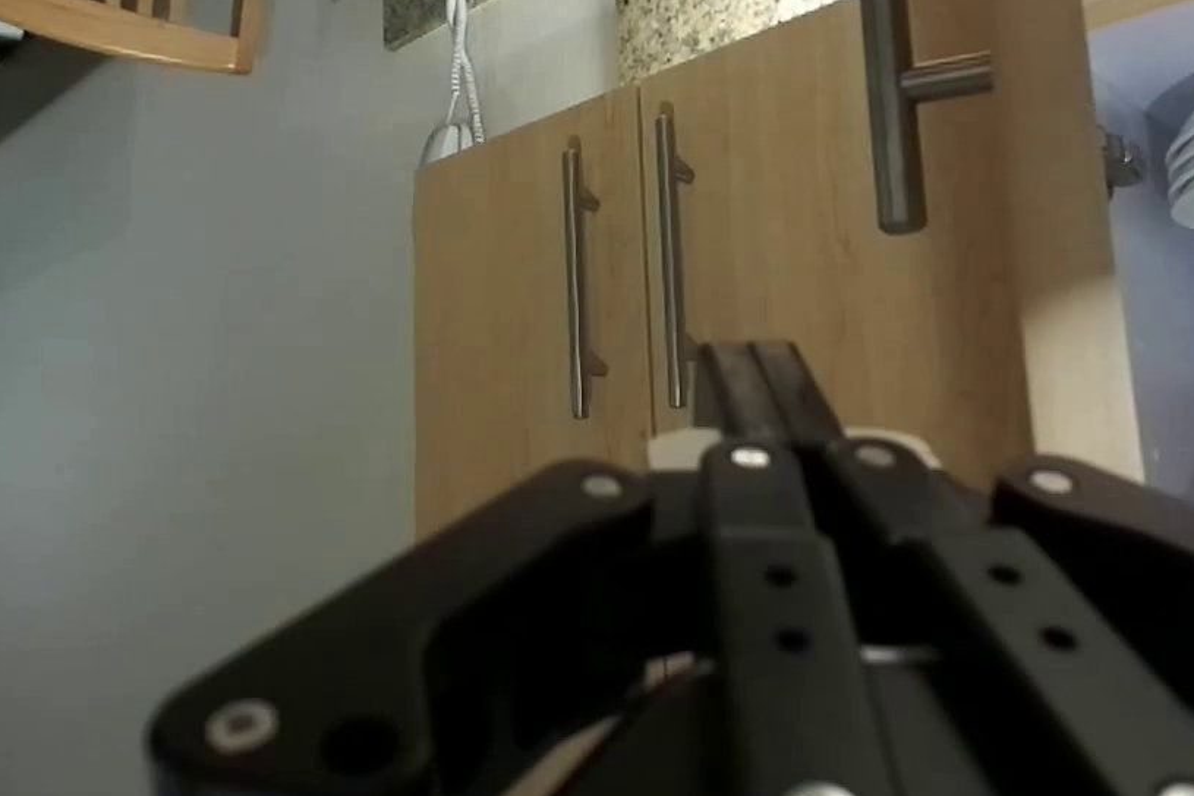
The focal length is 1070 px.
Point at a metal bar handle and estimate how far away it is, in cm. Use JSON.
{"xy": [670, 169], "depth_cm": 76.4}
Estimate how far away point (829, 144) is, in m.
0.682
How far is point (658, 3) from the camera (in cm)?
112.3
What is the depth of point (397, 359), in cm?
156.8
